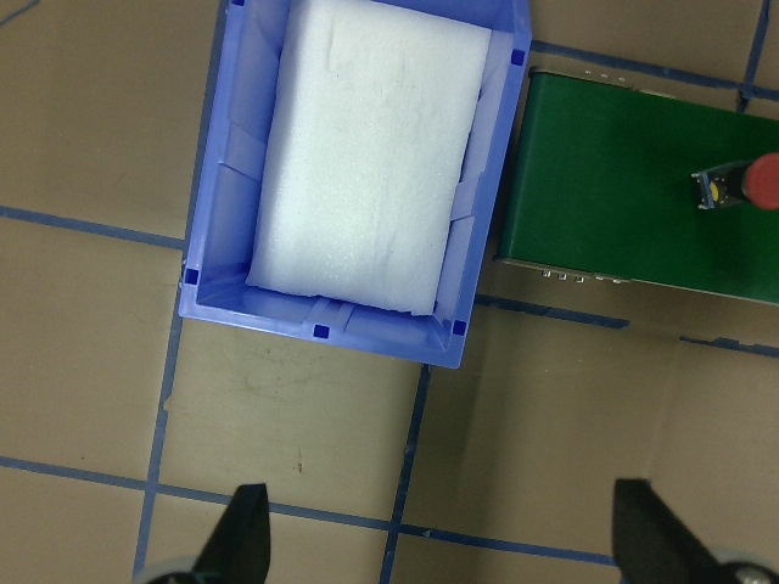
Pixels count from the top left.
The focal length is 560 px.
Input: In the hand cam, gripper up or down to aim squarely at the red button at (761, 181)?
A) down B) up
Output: B) up
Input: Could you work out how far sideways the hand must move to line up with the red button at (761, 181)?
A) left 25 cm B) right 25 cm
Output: B) right 25 cm
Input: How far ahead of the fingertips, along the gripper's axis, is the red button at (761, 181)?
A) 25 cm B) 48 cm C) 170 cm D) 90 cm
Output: A) 25 cm
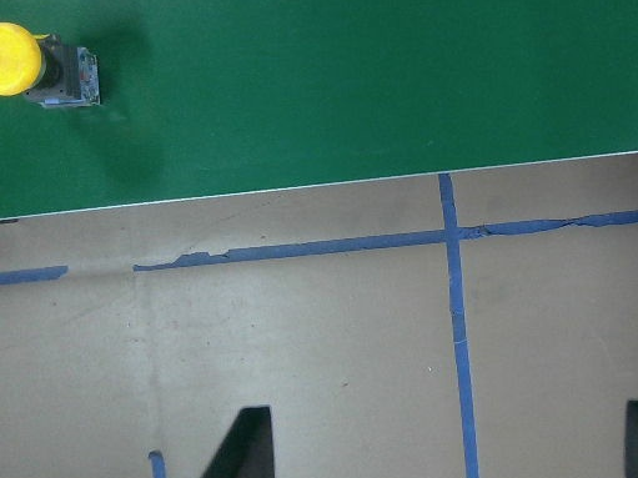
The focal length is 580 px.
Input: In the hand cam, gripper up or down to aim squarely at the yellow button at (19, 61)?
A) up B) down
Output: A) up
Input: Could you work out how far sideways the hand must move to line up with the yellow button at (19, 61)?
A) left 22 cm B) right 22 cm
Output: A) left 22 cm
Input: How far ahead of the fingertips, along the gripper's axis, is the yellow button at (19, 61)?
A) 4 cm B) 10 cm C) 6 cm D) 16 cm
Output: D) 16 cm
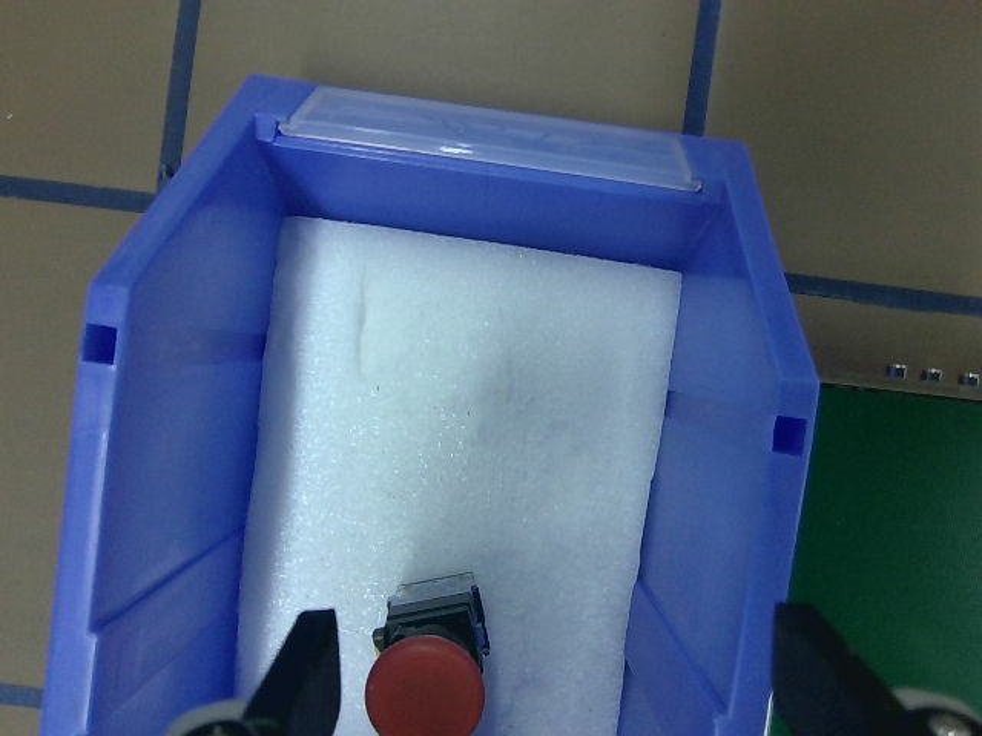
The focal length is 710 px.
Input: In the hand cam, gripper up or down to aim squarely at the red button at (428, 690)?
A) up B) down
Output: B) down
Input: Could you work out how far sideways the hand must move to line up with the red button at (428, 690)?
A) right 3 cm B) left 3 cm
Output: B) left 3 cm
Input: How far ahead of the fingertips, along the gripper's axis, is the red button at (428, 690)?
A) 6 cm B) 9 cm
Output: A) 6 cm
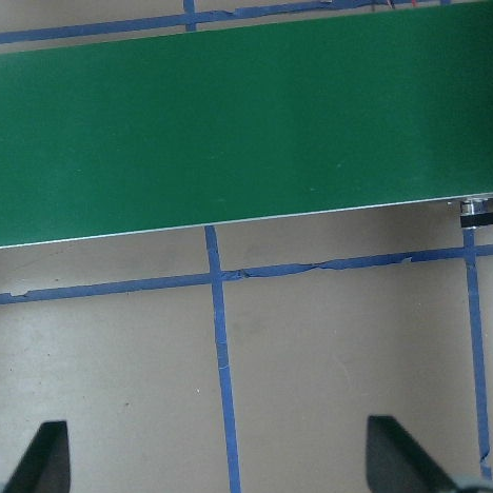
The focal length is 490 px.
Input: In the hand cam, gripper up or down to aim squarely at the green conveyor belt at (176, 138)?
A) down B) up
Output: B) up
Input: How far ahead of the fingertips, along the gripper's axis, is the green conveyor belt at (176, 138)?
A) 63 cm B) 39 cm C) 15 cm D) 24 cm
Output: D) 24 cm
